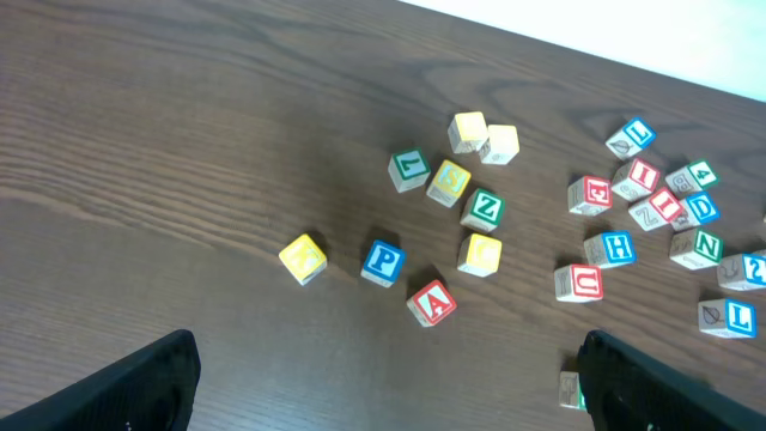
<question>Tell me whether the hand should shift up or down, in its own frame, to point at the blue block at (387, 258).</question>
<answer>Down.</answer>
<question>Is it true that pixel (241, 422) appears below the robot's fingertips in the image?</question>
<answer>Yes.</answer>
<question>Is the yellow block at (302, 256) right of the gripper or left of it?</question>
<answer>Left!</answer>
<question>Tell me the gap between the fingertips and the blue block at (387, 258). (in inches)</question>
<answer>About 10 inches.</answer>
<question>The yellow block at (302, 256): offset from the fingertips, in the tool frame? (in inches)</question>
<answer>Left 3 inches / down 4 inches / forward 8 inches.</answer>
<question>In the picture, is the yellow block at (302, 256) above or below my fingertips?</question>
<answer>Above.</answer>
